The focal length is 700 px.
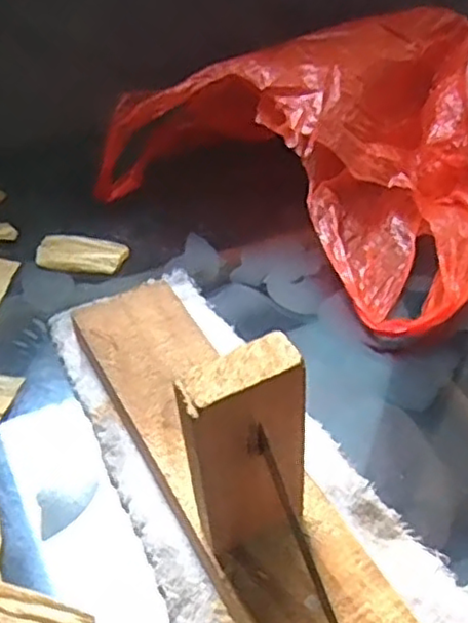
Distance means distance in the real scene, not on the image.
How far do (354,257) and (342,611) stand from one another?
252 millimetres

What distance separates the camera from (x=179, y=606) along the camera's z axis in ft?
0.987

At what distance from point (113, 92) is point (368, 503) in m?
0.385

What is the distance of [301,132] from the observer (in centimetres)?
48.1

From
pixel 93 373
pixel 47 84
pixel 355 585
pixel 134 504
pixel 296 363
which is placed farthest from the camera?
pixel 47 84

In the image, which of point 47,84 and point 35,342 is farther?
point 47,84

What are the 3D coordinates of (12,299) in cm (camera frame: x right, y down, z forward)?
(-13.9, -0.8, 45.2)

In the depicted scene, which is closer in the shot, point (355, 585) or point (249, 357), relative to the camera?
point (249, 357)

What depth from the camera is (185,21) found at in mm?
560

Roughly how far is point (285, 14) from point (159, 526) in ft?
1.460

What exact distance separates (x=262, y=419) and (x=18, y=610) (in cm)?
14.1

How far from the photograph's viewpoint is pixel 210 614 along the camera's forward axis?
298 mm

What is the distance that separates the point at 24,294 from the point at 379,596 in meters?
0.286

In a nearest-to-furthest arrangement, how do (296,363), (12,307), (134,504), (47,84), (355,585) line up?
(296,363) < (355,585) < (134,504) < (12,307) < (47,84)

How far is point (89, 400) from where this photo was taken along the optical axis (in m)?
0.383

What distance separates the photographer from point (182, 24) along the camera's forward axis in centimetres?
56.1

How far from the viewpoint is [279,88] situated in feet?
1.624

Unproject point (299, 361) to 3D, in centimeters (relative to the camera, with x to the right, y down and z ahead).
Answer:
(2.2, 1.7, 23.9)

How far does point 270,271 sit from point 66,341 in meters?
0.139

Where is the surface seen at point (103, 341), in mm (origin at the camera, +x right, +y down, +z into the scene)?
(-71, 16, 387)

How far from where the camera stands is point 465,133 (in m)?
0.505

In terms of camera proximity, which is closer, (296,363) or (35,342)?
(296,363)

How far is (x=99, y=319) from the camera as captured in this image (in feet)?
1.307
